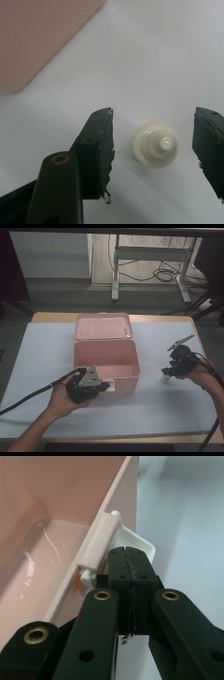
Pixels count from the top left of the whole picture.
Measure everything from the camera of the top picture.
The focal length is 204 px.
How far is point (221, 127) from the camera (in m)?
0.081
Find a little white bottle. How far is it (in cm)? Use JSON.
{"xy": [155, 144], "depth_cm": 18.1}
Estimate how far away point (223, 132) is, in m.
0.076
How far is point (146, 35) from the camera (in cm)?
20.1
